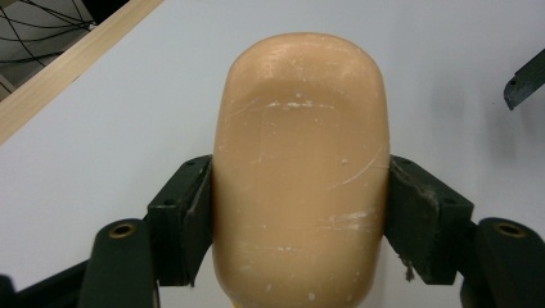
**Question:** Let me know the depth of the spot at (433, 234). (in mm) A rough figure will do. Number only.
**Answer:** 70

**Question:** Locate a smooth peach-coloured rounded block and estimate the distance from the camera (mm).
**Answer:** (300, 173), 82 mm

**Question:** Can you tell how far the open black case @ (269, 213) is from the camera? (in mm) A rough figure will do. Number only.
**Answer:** not visible

